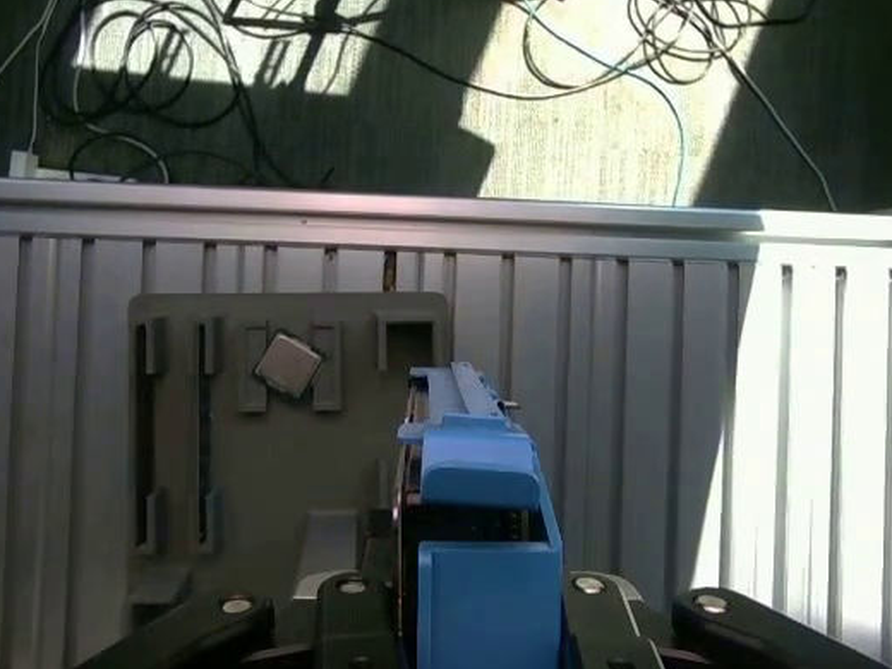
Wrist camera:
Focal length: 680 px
Let's figure out how wide the chip is.
Answer:
Approximately 1.4in
Distance from the slatted table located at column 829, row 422 to the grey fixture located at column 175, row 422?
Answer:
Approximately 17.8in
Depth of the chip from the viewer?
Answer:
Approximately 17.0in
